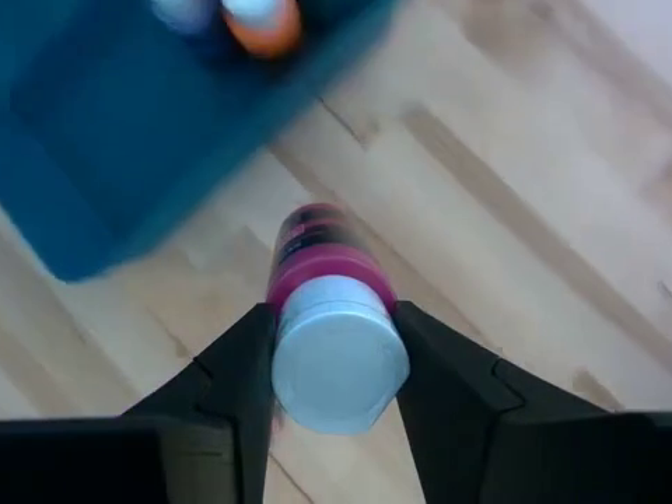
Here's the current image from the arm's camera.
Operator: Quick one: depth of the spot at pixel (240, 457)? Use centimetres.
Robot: 6.6 centimeters
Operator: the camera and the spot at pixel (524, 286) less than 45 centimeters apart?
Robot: Yes
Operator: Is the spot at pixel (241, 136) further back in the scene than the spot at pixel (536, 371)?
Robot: No
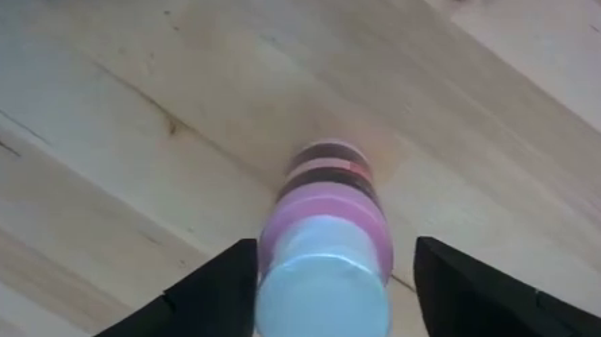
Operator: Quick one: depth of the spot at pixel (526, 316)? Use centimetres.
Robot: 6.5 centimeters
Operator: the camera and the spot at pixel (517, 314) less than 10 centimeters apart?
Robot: Yes
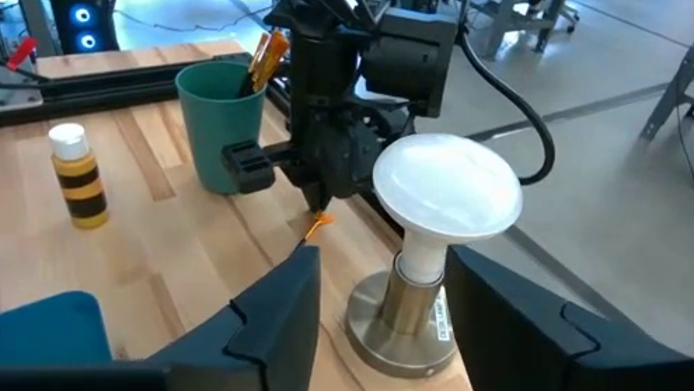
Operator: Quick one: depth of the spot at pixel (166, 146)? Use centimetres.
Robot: 55.1 centimeters
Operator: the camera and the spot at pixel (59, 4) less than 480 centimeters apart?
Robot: Yes
